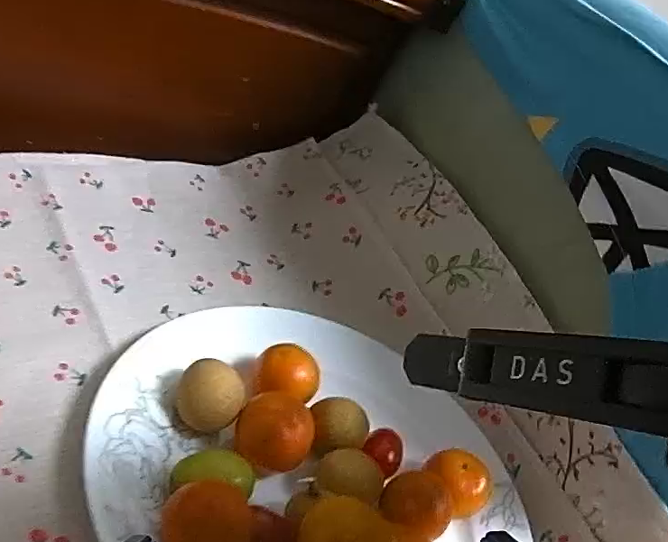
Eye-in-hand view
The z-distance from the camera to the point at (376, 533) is 8.1 inches.
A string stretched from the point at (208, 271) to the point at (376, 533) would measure 7.3 inches.
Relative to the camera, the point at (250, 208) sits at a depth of 16.0 inches.
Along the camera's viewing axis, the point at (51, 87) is 13.9 inches out.
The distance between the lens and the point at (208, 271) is 13.8 inches.
